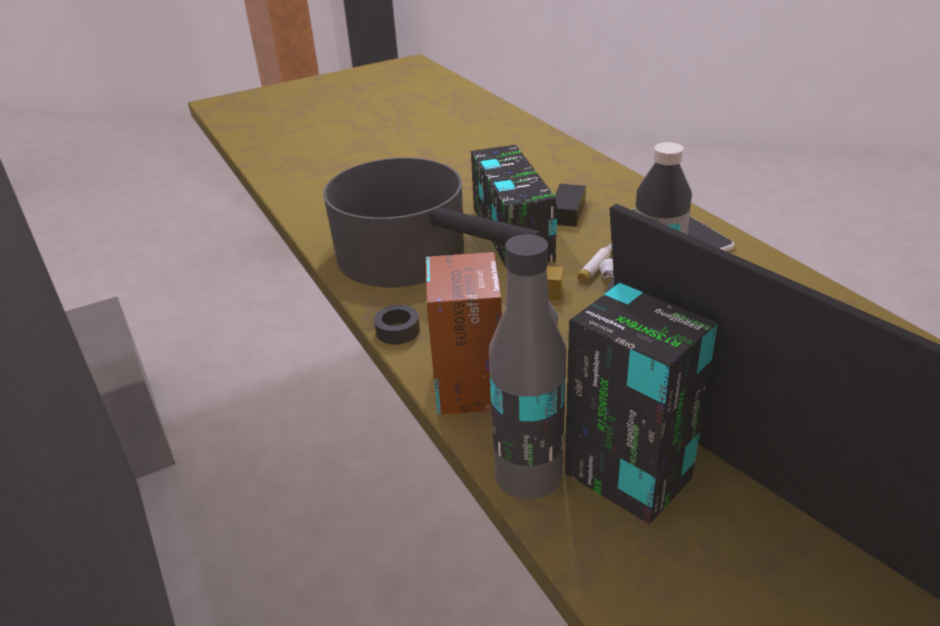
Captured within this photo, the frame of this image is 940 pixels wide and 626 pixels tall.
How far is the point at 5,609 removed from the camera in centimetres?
50.2

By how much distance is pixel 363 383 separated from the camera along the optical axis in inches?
86.80

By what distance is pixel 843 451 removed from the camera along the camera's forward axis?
1.834 feet

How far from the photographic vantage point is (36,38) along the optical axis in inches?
156.51

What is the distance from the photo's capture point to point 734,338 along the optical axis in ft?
1.925

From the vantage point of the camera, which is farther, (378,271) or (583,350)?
(378,271)

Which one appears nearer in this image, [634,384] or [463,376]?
[634,384]

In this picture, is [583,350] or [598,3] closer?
[583,350]

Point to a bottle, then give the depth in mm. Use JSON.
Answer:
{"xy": [528, 378], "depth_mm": 584}

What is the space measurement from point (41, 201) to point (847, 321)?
350.8cm

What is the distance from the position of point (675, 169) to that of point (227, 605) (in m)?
1.325

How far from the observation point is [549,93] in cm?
346.2

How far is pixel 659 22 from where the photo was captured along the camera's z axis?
3.177 meters

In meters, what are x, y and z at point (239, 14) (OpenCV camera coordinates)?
(-1.070, -1.389, 3.620)

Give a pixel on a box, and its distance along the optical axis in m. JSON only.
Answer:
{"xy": [635, 398], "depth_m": 0.575}

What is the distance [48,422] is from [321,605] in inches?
34.04

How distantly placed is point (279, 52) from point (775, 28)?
6.389 ft

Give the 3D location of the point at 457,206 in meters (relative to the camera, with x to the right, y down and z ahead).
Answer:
(-0.015, -0.128, 0.939)

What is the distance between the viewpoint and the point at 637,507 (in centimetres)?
63.1
